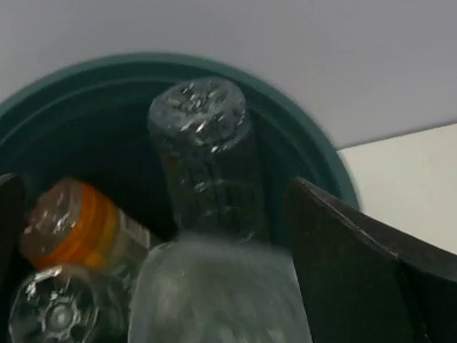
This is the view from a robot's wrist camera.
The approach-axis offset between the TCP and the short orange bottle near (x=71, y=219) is 0.059 m.
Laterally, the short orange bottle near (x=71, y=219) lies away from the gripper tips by 0.055 m to the left.
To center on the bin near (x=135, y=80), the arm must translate left.
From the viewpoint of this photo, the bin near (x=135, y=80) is 0.303 m away.
